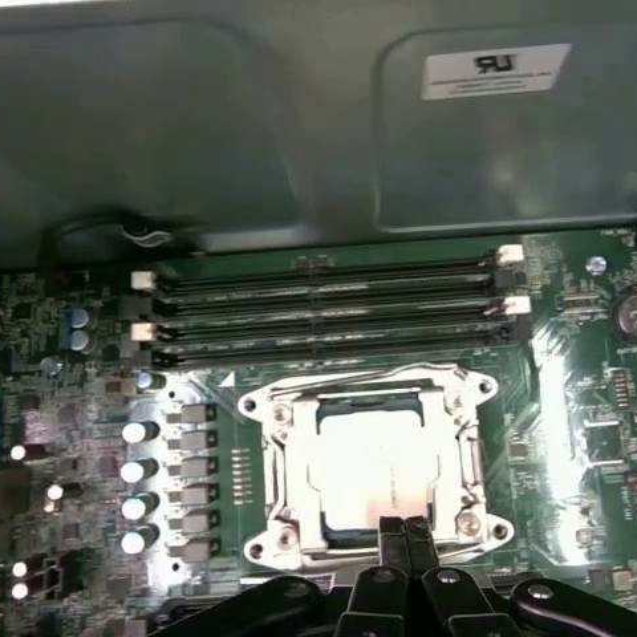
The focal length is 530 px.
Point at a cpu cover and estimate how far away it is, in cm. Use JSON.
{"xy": [280, 445], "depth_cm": 20.5}
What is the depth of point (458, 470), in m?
0.201
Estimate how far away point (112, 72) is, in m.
0.111
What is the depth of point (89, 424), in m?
0.210
